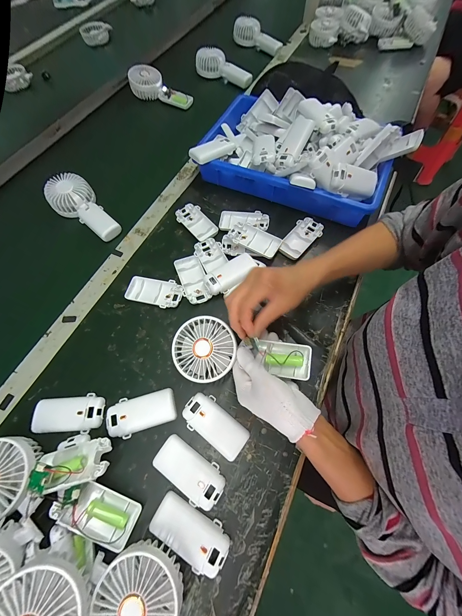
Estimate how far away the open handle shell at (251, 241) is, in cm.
44.0
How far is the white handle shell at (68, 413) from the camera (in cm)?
34.2
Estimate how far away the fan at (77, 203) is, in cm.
50.0
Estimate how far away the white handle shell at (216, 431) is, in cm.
33.1
